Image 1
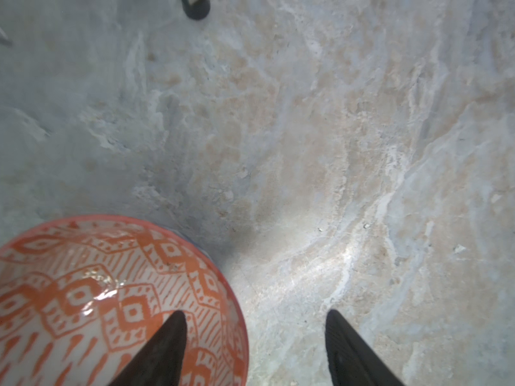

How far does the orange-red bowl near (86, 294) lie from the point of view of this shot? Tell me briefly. Roughly 12.6 cm from the viewpoint.
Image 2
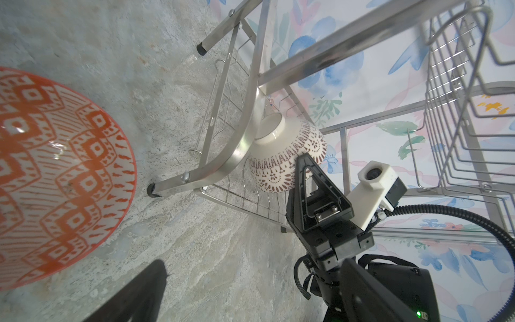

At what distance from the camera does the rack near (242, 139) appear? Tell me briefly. The depth is 13.3 cm.
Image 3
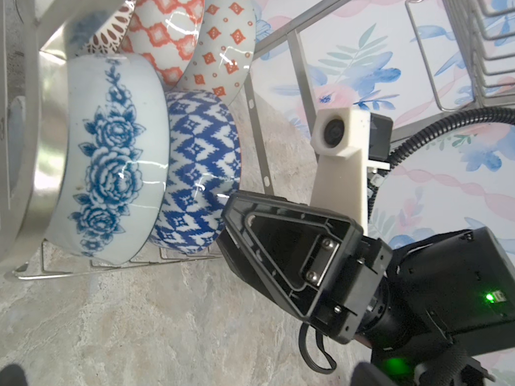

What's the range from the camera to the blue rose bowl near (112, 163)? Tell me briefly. Approximately 13.9 cm.
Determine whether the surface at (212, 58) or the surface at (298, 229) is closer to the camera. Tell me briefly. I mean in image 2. The surface at (298, 229), by the look of it.
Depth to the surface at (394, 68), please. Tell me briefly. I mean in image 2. Approximately 35.8 cm.
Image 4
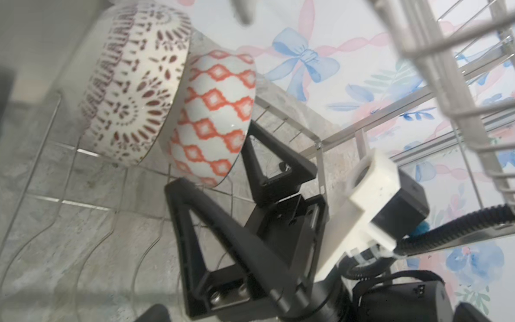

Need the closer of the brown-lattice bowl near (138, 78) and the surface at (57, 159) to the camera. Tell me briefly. The brown-lattice bowl near (138, 78).
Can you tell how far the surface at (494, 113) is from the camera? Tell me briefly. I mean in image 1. Approximately 15.2 cm.
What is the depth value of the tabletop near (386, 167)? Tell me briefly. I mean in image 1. About 14.9 cm from the camera.
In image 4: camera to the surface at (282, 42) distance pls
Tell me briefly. 48.6 cm.
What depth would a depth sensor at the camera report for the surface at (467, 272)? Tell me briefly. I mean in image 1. Somewhere near 16.2 cm.
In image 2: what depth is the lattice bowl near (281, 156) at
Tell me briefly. 20.9 cm from the camera.
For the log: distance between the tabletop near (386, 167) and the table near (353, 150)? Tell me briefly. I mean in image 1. Around 2.7 cm.
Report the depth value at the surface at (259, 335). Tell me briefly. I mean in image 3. It's roughly 45.9 cm from the lens.
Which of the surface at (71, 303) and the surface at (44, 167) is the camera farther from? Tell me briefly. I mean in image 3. The surface at (71, 303) is the more distant one.
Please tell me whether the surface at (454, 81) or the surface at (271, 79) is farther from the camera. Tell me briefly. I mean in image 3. The surface at (454, 81) is the farther one.
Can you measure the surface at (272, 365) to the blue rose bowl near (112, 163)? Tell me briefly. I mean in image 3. Around 41.3 cm, point to point.
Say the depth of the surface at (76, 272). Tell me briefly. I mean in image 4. Maybe 25.4 cm.
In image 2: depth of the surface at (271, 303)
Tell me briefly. 36.0 cm or so.
